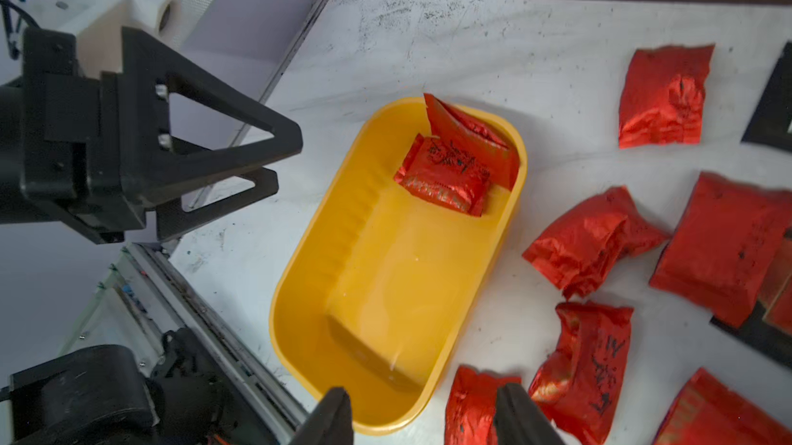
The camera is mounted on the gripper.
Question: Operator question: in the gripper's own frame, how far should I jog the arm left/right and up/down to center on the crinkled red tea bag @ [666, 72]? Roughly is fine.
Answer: Right: 191 mm, up: 69 mm.

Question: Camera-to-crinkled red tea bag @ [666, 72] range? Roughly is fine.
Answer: 255 mm.

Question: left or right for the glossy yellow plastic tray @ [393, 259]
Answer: Left.

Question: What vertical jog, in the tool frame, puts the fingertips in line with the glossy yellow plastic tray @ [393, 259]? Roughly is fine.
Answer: Down: 92 mm.

